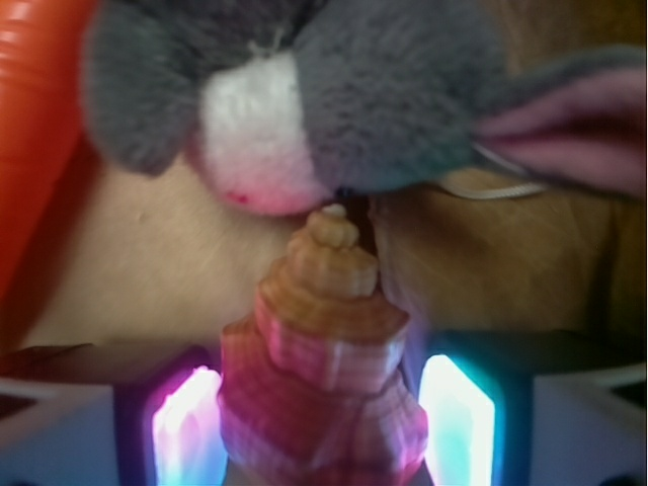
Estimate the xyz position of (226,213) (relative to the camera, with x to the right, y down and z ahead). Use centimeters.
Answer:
(-1.7, -0.7, 7.0)

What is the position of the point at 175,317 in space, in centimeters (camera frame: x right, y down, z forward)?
(-2.8, 1.5, 6.9)

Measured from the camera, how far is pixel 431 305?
0.072 m

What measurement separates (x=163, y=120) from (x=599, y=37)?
9.6cm

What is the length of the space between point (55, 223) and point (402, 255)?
73 millimetres

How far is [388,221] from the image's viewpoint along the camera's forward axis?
0.071 m

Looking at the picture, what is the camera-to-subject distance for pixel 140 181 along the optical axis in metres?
0.068

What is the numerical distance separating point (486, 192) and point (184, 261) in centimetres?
6.7

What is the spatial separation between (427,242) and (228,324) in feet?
0.148

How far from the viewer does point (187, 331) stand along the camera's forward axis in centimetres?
7.0

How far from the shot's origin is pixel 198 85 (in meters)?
0.037

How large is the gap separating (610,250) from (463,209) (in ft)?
0.130

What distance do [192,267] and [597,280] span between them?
3.73 inches

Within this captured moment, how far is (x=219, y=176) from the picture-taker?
43 mm

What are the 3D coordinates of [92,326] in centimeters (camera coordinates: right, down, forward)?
(-4.5, 1.7, 6.8)

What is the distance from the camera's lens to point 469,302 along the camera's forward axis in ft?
0.239

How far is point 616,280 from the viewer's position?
7.2 cm

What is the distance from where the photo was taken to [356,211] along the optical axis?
70mm
